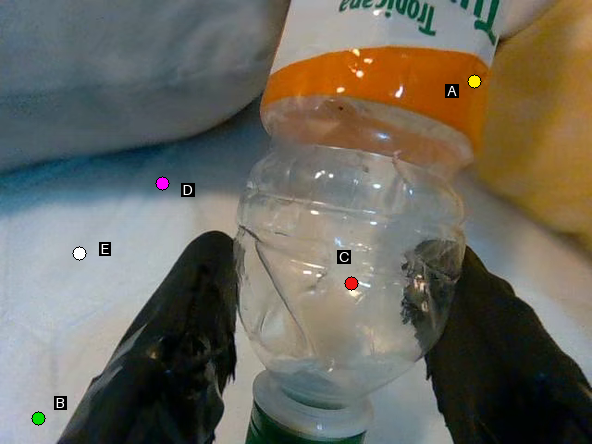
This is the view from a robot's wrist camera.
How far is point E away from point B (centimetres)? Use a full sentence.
The estimated distance from point B to point E is 7.7 centimetres.
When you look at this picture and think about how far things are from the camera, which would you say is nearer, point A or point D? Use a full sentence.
Depth-wise, of point A and point D, the nearer is point A.
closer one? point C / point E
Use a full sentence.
Between point C and point E, the one that comes first in depth is point C.
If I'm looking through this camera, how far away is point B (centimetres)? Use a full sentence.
Relative to the camera, point B sits at a depth of 15.7 centimetres.
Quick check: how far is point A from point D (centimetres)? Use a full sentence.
In the real scene, point A and point D are separated by 18.0 centimetres, point to point.
